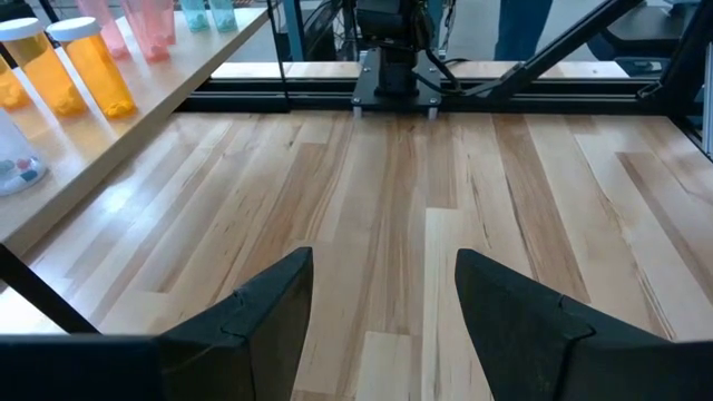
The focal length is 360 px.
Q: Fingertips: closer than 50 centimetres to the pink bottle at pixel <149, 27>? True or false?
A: true
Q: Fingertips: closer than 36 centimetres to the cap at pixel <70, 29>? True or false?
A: true
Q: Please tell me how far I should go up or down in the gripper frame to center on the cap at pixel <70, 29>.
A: up by 8.1 centimetres
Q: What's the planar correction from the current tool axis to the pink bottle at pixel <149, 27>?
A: left by 19.7 centimetres, up by 9.5 centimetres
